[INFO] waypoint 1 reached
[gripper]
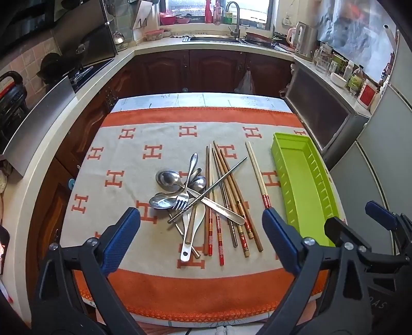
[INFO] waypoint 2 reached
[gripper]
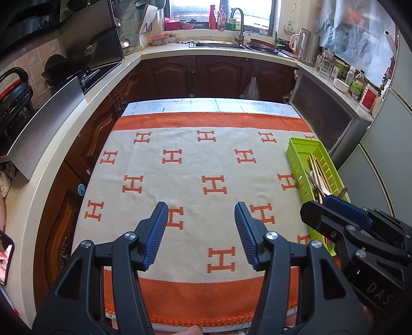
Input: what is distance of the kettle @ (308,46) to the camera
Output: 0.744 m.
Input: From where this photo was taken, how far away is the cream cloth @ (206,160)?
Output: 0.366 m.
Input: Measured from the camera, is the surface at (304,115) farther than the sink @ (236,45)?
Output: No.
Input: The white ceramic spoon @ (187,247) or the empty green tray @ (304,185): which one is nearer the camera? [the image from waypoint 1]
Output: The white ceramic spoon.
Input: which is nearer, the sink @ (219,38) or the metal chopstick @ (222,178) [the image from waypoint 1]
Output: The metal chopstick.
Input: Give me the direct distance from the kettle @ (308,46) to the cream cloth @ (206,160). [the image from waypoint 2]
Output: 1.225 m.
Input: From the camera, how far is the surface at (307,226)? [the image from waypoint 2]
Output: 0.255 m.
